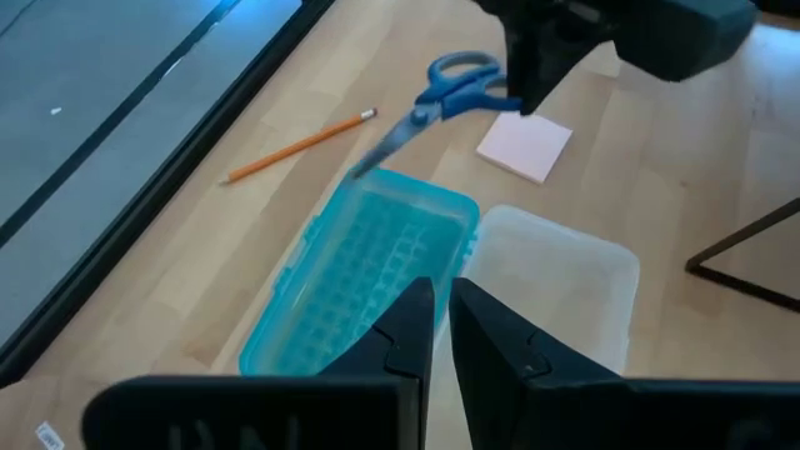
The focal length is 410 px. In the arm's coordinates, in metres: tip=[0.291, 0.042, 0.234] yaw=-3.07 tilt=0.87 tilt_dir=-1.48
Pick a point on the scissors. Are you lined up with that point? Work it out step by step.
Scissors: pixel (456, 94)
Where the gripper would land, going straight down: (425, 407)
Offset right in the picture ≈ 0.025 m
Offset up in the picture ≈ 0.182 m
Picture right, in the arm's axes = (cos(yaw), sin(yaw)) = (cos(-3.07), sin(-3.07)) = (-0.997, -0.072)
Picture up, in the arm's axes = (-sin(yaw), cos(yaw)) = (0.072, -0.997)
Move = offset right * picture right + offset up * picture up = 0.025 * (-0.997, -0.072) + 0.182 * (0.072, -0.997) = (-0.012, -0.183) m
Goal = tip + move = (0.291, 0.042) + (-0.012, -0.183) = (0.279, -0.141) m
Distance to move = sqrt((-0.012)^2 + (-0.183)^2) = 0.183 m
Lined up (within 0.02 m)? 0.183 >= 0.02, so no
